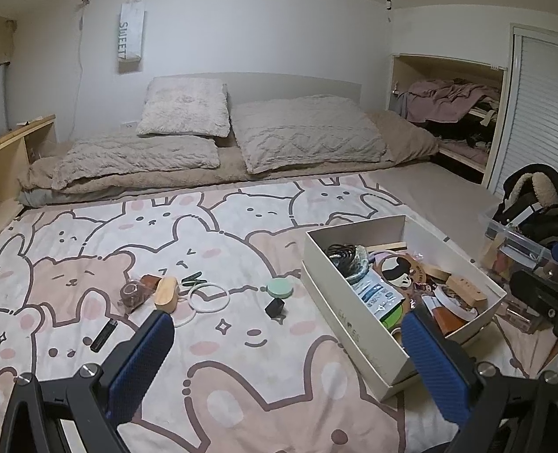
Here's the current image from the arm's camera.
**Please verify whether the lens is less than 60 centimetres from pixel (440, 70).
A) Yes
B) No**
B) No

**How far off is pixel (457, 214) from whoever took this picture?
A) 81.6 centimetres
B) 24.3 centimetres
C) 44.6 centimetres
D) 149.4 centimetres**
A) 81.6 centimetres

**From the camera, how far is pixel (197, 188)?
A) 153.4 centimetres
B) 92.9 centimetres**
B) 92.9 centimetres

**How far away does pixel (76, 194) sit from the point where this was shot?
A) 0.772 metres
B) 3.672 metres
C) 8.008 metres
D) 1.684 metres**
A) 0.772 metres

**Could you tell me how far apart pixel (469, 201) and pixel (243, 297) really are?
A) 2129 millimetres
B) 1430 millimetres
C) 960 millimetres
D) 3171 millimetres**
C) 960 millimetres

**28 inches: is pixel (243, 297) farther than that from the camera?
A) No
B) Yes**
A) No

